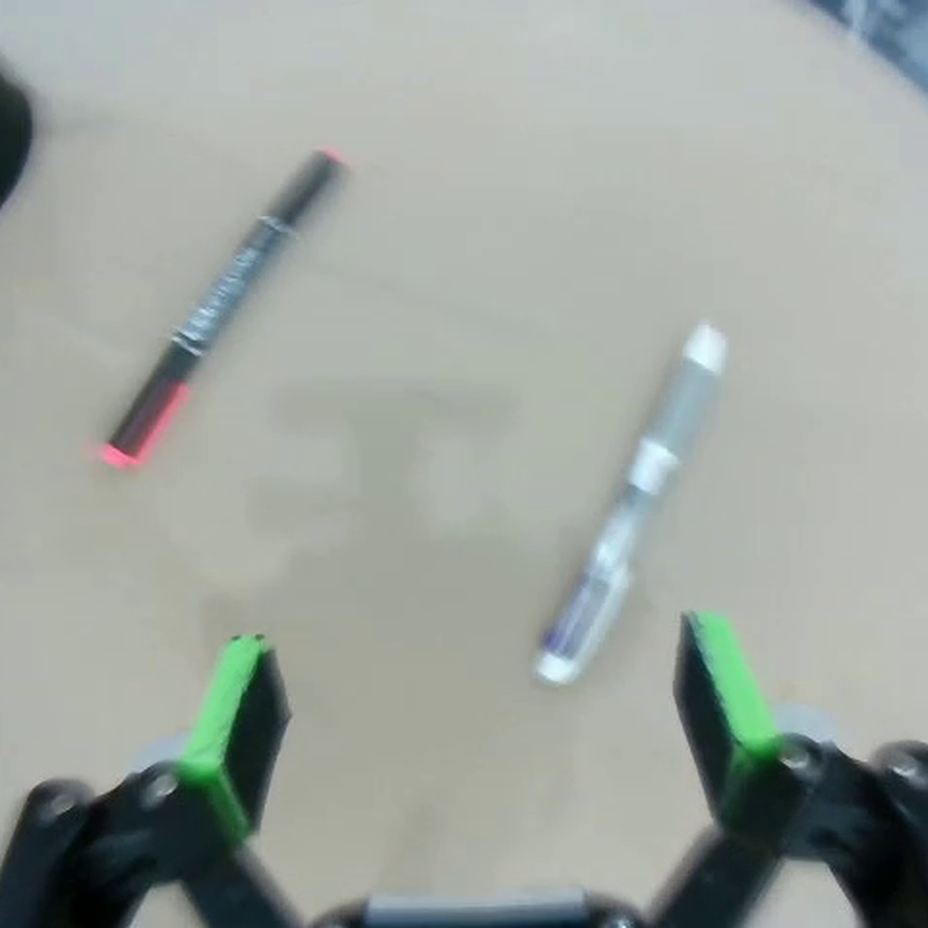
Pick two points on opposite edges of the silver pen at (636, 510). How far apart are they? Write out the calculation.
True span ≈ 14.6 cm
Opposite edges: (553, 683), (721, 334)
Apparent span = sqrt((721 - 553)^2 + (683 - 334)^2) = 387 px
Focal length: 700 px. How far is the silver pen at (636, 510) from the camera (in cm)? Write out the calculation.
Distance = focal length * true span / apparent span = 700 * 14.6 / 387 = 26.4 cm
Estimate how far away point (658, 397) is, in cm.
25.2
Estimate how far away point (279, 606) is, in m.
0.24
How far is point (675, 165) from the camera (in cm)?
25.2
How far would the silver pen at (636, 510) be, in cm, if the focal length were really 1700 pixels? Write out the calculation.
Distance = focal length * true span / apparent span = 1700 * 14.6 / 387 = 64.1 cm
